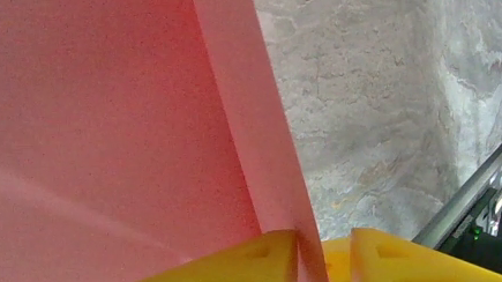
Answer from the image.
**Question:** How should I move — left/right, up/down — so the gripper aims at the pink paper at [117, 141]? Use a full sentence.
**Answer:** Relative to where the gripper currently aims, the pink paper at [117, 141] lies 6 cm left and 1 cm up.

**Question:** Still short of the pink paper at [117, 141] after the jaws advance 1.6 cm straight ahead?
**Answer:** Yep.

